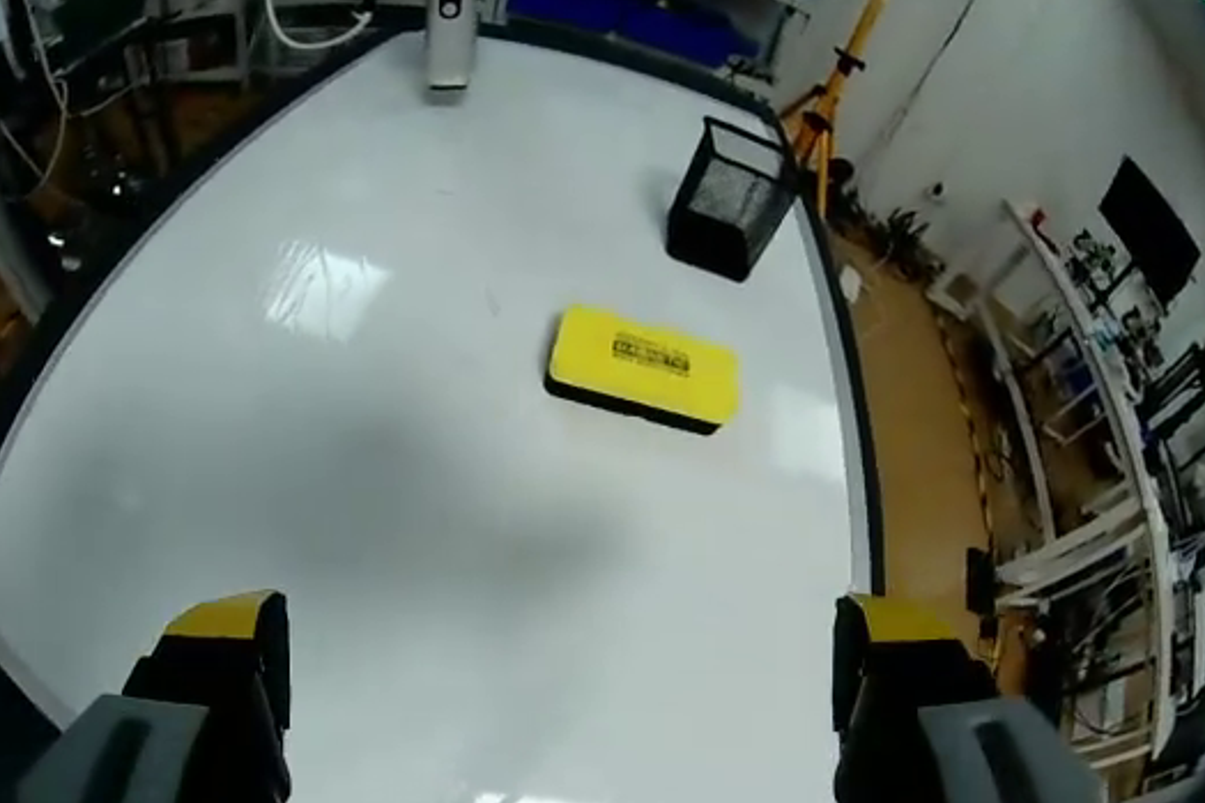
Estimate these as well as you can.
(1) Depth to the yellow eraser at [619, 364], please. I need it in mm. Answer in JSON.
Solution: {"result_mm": 266}
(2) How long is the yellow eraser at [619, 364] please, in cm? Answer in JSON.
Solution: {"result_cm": 11.0}
